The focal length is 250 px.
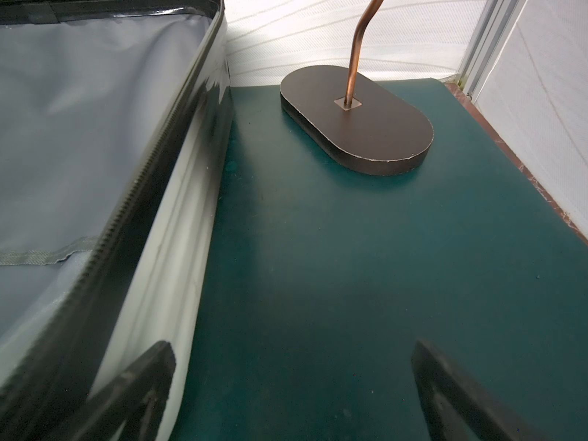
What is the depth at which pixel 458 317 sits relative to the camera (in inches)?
6.98

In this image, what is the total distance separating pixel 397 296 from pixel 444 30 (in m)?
0.390

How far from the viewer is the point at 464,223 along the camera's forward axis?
0.227 meters

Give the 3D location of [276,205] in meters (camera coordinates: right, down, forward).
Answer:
(-0.018, -0.014, 0.238)

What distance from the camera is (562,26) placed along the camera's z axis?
0.964 feet

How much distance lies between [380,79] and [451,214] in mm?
274

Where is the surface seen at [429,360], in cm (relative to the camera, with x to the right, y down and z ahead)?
(4.6, 4.4, 8.7)

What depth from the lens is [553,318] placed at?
0.585ft

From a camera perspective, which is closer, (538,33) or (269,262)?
(269,262)

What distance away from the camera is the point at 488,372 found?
0.158 metres

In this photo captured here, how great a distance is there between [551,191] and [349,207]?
257mm

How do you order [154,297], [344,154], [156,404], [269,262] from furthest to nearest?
[344,154], [269,262], [154,297], [156,404]

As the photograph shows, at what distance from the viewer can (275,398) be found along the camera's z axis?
0.483ft

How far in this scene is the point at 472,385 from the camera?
7.1 cm

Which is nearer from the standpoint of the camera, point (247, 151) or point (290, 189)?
point (290, 189)

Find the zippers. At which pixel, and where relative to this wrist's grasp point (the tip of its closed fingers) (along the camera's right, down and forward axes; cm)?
(108, 233), offset (-6.0, -4.6, -1.8)

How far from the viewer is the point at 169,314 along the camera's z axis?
12.0 centimetres

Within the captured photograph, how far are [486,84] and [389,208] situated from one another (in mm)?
315
